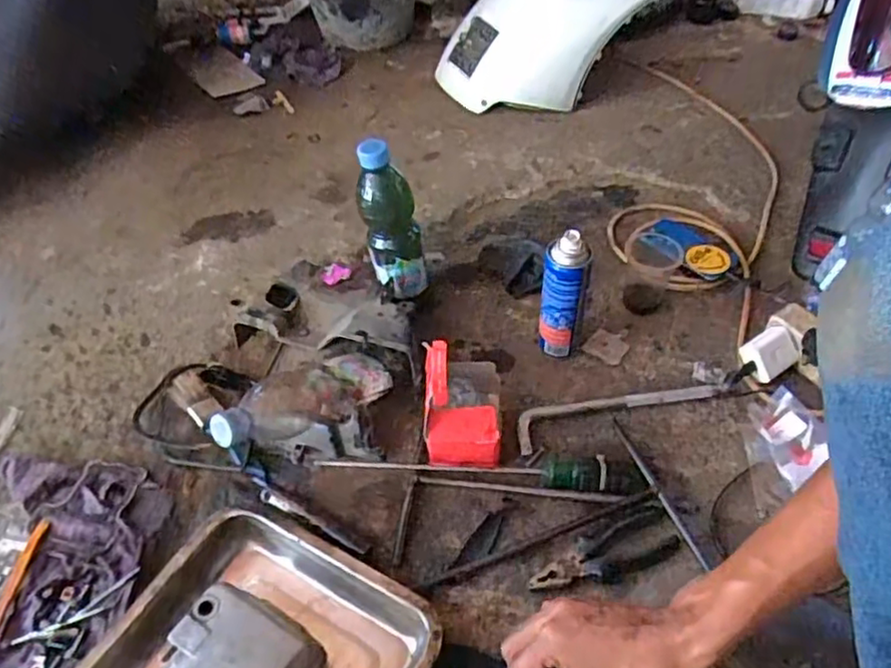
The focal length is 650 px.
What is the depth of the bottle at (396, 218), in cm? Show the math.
Edge pixels: (371, 138), (407, 300)
Physical span parallel to the image plane ~ 19.9 cm
Span in pixels = sqrt((407 - 371)**2 + (300 - 138)**2) = 166 px
Distance from the camera = focal length * physical span / span in pixels = 650 * 19.9 / 166 = 77.9 cm
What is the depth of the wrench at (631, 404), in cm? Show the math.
Edge pixels: (519, 452), (730, 387)
Physical span parallel to the image plane ~ 26.0 cm
Span in pixels = sqrt((730 - 519)**2 + (452 - 387)**2) = 221 px
Distance from the camera = focal length * physical span / span in pixels = 650 * 26.0 / 221 = 76.5 cm
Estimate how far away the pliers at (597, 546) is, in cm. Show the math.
Edge pixels: (527, 588), (664, 514)
Physical span parallel to the image plane ~ 15.3 cm
Span in pixels = sqrt((664 - 527)**2 + (588 - 514)**2) = 156 px
Distance from the camera = focal length * physical span / span in pixels = 650 * 15.3 / 156 = 63.8 cm
